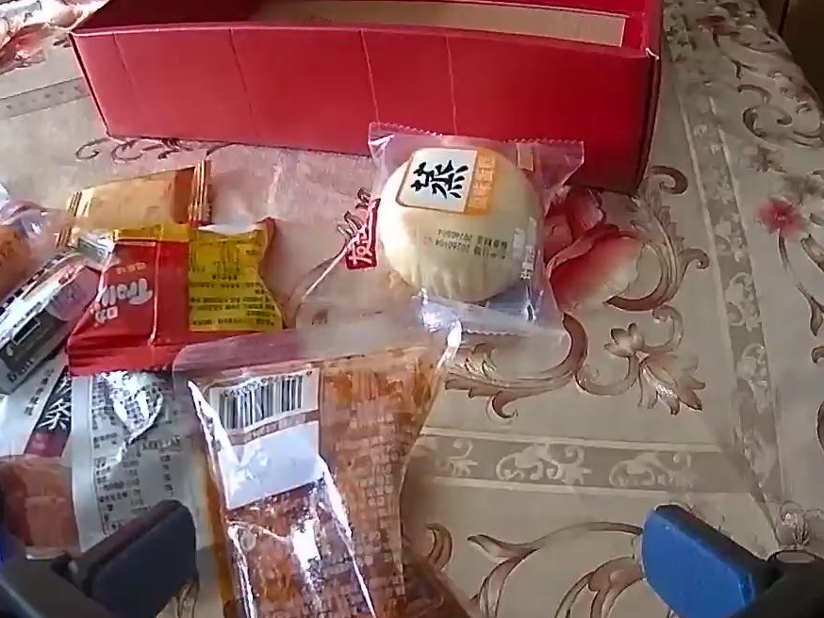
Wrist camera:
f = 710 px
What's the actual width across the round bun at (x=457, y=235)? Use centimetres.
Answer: Roughly 5.3 cm.
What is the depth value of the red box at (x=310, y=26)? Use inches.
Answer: I'd estimate 10.5 in.
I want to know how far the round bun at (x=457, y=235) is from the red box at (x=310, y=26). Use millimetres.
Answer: That's roughly 119 mm.
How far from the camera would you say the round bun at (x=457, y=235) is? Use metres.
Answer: Estimated at 0.224 m.
